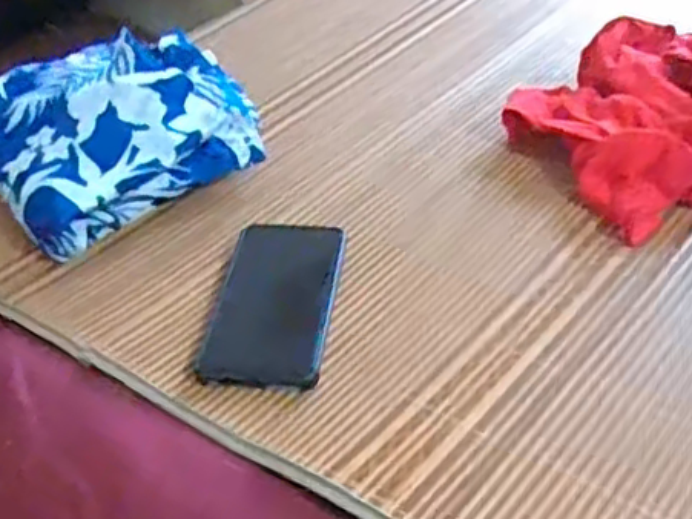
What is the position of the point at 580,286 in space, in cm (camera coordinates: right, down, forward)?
(15.7, 1.8, 61.7)

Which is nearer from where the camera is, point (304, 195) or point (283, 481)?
point (283, 481)

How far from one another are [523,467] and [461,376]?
7.9 cm

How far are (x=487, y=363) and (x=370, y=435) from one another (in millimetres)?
92

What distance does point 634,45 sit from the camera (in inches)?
30.03

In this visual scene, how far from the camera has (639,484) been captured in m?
0.489

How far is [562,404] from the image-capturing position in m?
0.535

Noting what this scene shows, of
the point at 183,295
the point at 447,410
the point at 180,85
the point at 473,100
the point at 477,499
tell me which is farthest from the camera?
the point at 473,100

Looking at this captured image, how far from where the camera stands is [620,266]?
24.72 inches

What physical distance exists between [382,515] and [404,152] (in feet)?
1.220

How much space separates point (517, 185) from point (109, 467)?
0.378 meters

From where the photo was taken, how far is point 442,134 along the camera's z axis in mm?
796

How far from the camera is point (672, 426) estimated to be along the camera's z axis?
0.521 metres

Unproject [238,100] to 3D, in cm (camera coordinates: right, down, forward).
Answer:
(-9.0, -13.3, 77.6)

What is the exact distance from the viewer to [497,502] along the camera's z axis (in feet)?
1.576

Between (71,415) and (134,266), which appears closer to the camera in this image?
(71,415)

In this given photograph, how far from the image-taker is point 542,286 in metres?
0.622

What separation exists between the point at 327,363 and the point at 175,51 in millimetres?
362

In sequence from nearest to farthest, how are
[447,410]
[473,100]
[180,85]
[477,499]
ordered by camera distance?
[477,499]
[447,410]
[180,85]
[473,100]

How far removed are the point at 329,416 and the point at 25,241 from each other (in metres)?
0.300

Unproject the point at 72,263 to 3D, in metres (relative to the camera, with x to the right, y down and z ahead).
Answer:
(-0.202, 0.003, 0.684)

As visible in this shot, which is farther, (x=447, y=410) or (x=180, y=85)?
(x=180, y=85)

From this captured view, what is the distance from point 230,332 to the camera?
0.593 meters
